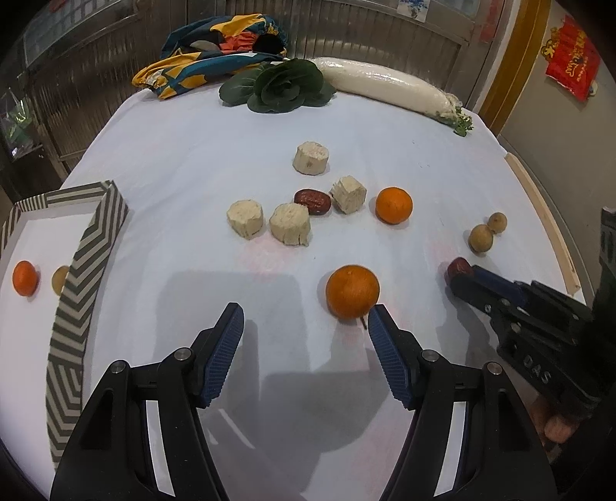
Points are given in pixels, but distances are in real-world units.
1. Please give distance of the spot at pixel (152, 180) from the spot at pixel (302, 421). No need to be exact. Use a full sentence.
Between the spot at pixel (152, 180) and the spot at pixel (302, 421), the distance is 24 centimetres.
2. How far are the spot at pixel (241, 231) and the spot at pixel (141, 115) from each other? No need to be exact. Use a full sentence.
The vector from the spot at pixel (241, 231) to the spot at pixel (141, 115) has a length of 33 centimetres.
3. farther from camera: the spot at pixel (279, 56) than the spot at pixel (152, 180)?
yep
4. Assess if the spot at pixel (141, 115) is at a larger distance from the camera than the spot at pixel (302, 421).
yep
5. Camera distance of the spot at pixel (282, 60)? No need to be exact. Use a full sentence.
The distance from the camera to the spot at pixel (282, 60) is 36 centimetres.
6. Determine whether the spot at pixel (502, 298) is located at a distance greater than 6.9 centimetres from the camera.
yep
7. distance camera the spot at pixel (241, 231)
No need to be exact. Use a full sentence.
The distance from the camera to the spot at pixel (241, 231) comes out to 17 centimetres.
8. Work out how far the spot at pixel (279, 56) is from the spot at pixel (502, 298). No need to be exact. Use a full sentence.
The vector from the spot at pixel (279, 56) to the spot at pixel (502, 298) has a length of 51 centimetres.
